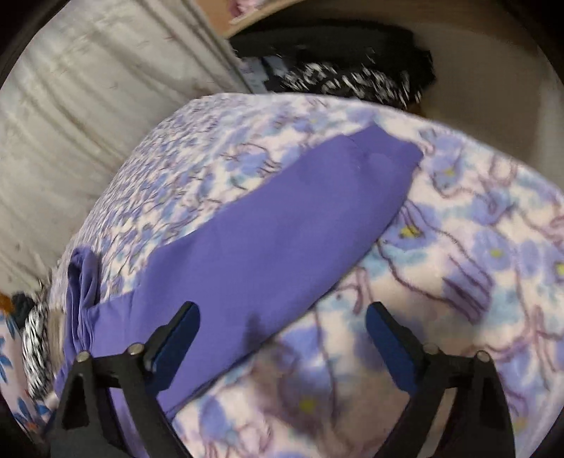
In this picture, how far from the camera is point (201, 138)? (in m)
0.437 m.
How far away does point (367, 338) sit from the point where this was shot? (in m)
0.120 m.
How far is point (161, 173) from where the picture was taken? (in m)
0.445 m.
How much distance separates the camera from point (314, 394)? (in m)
0.113 m.
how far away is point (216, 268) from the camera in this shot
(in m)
0.207 m.
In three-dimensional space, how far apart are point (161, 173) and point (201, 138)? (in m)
0.129 m.
